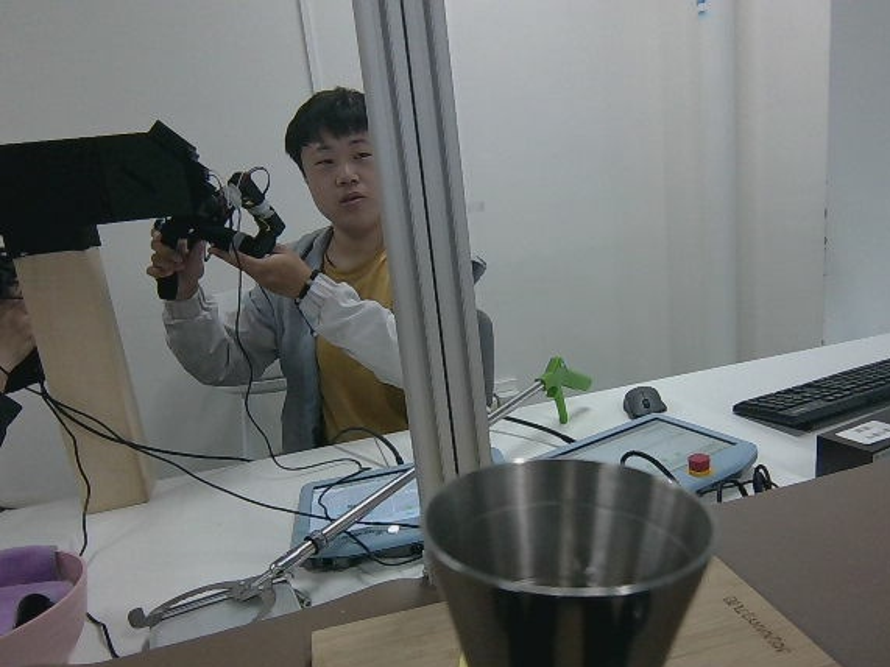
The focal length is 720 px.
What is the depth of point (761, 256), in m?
2.44
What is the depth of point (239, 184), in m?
1.11
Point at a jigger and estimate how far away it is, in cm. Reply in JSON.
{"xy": [569, 561], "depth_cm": 16.4}
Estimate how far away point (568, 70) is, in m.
2.53
